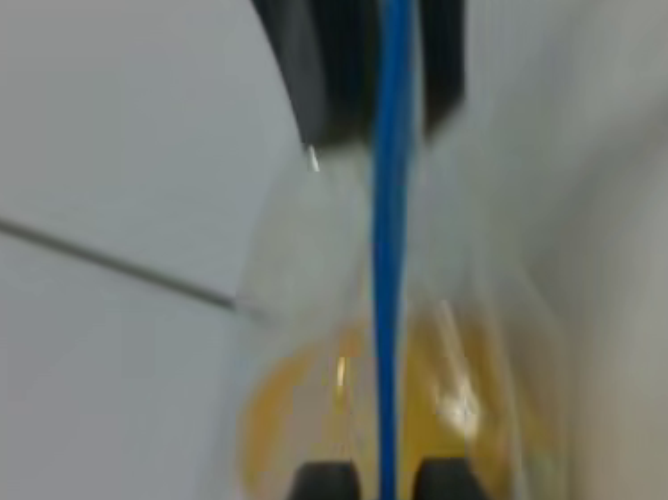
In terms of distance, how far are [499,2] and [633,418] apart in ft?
0.709

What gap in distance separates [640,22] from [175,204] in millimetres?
273

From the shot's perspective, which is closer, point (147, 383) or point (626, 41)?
point (626, 41)

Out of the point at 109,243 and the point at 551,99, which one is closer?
the point at 551,99

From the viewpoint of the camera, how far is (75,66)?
1.699 feet

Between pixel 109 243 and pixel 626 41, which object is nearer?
pixel 626 41

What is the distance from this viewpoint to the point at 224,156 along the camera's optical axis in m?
0.541

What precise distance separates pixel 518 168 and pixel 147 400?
226mm

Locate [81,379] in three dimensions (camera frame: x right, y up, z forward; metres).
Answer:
(-0.116, -0.059, 0.500)

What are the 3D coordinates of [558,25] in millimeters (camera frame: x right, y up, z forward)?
(78, 78, 378)

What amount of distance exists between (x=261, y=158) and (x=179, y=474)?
0.526 ft

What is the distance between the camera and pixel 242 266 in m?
0.547

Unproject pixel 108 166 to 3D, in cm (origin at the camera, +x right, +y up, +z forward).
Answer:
(-10.9, 4.0, 52.5)

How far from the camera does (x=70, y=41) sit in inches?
20.32

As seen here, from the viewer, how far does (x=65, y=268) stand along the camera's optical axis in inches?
20.42

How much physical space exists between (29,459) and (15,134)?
150 millimetres

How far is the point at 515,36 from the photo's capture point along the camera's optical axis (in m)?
0.408

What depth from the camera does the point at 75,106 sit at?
20.42 inches

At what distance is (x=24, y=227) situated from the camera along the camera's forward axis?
516mm

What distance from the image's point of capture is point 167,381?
51.5cm

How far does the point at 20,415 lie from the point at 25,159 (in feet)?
0.393
